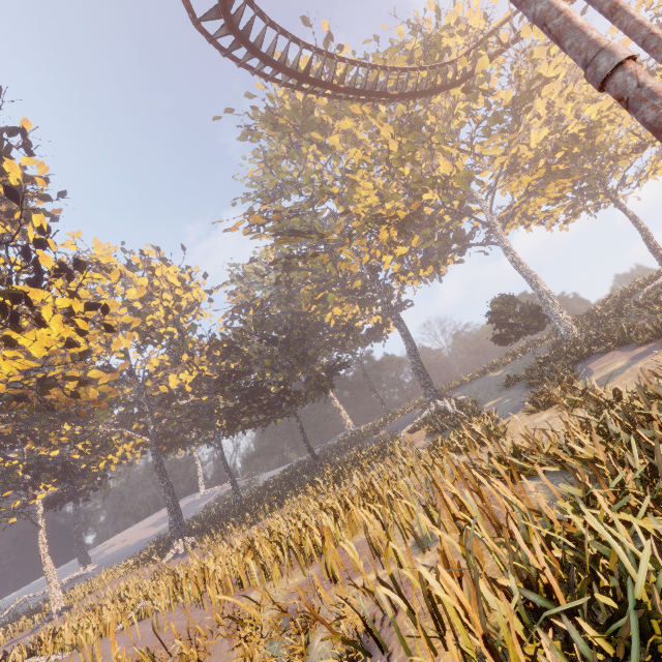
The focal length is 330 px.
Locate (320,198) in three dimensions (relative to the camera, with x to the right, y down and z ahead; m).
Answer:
(-0.97, -11.87, 29.56)

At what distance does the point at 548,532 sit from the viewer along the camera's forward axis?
386 centimetres

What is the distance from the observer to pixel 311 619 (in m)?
6.59

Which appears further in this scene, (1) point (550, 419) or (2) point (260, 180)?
(2) point (260, 180)

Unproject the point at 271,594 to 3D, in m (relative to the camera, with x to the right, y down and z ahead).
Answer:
(-1.41, 6.22, 7.82)

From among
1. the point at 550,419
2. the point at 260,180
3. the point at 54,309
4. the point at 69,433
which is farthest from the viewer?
the point at 260,180

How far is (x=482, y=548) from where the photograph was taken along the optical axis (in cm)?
577

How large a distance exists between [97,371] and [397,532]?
2139 cm

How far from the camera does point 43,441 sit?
33625mm

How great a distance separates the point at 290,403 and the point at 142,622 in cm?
1766

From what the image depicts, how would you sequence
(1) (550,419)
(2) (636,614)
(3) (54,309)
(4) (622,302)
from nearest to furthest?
(2) (636,614)
(1) (550,419)
(3) (54,309)
(4) (622,302)

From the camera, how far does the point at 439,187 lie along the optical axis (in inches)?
1079

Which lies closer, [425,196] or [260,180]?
[425,196]

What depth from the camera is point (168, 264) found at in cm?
4297

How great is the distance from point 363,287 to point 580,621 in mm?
45421

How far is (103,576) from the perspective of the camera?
34.8 meters

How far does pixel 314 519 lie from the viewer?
11031 mm

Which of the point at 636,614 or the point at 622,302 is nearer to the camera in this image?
the point at 636,614

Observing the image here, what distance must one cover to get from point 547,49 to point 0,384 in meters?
37.4

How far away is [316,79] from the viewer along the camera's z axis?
702 inches

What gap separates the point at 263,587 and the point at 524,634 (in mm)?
7452

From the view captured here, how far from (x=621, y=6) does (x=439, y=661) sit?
23.7ft

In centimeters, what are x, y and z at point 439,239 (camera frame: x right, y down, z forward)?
(1337, -1132, 4094)
